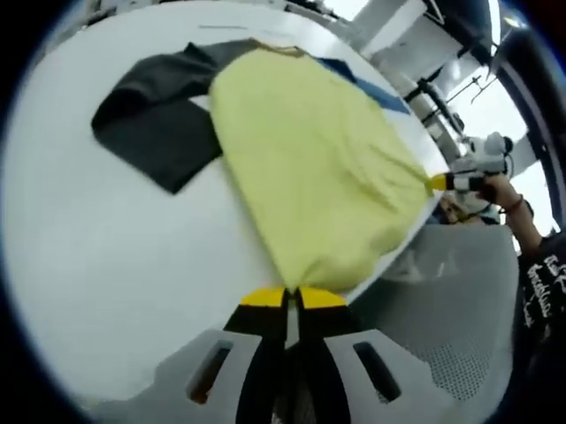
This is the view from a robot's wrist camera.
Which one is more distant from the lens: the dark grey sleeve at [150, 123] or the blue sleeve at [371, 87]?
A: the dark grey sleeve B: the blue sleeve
B: the blue sleeve
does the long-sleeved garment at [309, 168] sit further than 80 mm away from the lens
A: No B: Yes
B: Yes
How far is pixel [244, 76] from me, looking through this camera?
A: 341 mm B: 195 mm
B: 195 mm
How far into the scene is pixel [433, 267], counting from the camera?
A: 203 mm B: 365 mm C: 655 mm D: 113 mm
A: 203 mm
